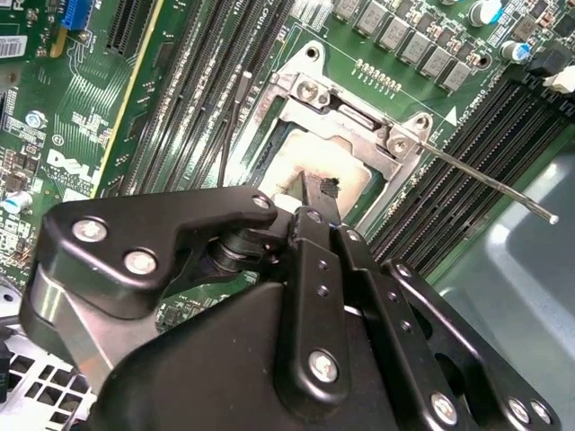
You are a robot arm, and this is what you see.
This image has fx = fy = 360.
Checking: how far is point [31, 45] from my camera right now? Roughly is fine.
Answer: 0.12 metres
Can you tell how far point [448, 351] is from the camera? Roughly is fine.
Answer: 0.10 metres
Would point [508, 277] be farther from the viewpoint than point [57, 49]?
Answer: Yes
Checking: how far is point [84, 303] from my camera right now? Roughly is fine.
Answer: 0.07 metres
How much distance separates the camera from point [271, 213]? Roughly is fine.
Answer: 0.11 metres
